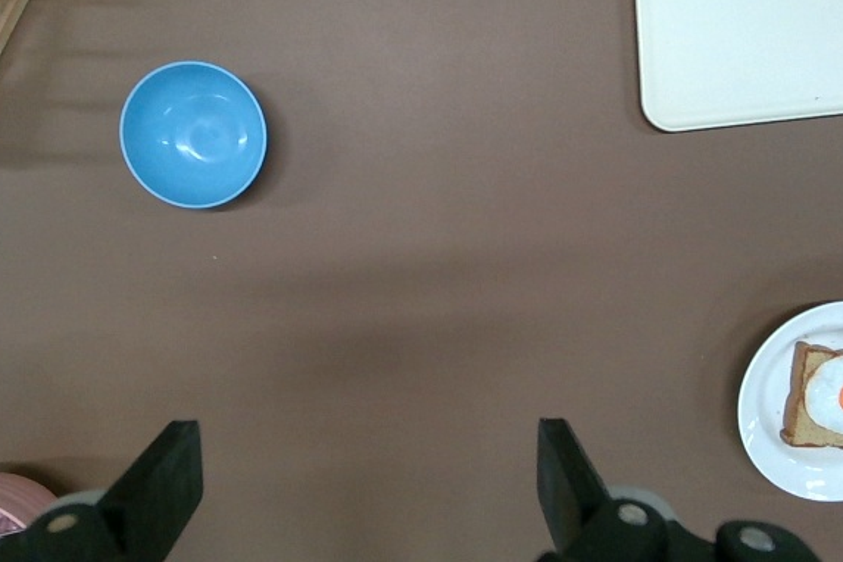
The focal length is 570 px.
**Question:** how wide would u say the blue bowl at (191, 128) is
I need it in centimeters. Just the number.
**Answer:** 13.6

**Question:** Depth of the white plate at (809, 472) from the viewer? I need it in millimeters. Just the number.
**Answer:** 606

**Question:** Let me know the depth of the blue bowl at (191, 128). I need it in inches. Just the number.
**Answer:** 22.0

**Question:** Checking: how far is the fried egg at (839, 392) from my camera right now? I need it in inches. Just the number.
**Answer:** 23.1

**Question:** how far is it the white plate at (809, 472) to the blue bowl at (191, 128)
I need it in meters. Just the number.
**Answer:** 0.739

